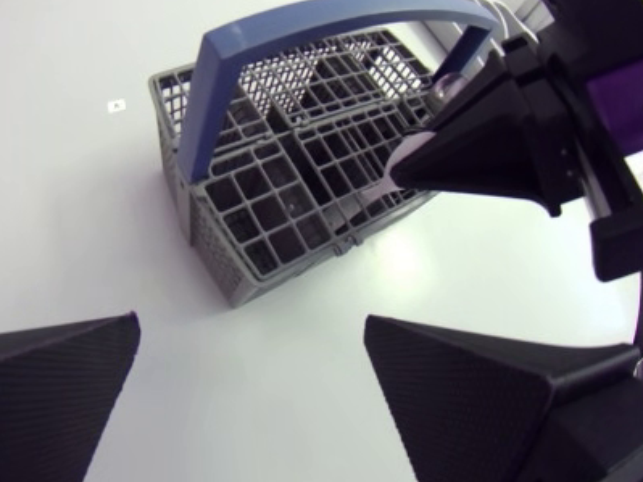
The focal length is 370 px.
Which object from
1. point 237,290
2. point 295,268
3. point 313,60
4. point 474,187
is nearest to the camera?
point 474,187

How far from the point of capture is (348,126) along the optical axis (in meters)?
0.227

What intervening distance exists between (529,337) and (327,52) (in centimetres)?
38.6

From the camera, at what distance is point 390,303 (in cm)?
33.6

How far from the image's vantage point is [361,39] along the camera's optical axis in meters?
0.274

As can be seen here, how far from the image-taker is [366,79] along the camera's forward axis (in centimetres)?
25.7

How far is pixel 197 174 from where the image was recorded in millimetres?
176

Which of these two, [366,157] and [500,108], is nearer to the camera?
[500,108]

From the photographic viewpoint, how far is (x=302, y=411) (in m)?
0.279

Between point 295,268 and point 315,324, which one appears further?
point 315,324

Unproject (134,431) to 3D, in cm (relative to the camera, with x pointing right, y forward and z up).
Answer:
(-13.7, 22.7, -15.0)

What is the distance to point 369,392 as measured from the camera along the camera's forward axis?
0.303 m

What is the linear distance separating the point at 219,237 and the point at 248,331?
12.7 cm

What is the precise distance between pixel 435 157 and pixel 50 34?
452mm

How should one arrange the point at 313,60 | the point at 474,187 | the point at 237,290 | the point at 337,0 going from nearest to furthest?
the point at 337,0 → the point at 474,187 → the point at 237,290 → the point at 313,60

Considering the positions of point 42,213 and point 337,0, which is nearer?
point 337,0

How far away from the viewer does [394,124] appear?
0.820 ft

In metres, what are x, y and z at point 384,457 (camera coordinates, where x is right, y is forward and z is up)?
(0.065, 0.289, -0.194)

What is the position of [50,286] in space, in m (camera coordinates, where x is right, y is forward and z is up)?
(-0.217, 0.235, -0.039)

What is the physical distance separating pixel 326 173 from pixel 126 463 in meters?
0.262

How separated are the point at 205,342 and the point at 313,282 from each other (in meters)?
0.105

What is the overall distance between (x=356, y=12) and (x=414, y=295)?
27.5 cm

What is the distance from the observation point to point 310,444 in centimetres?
27.2
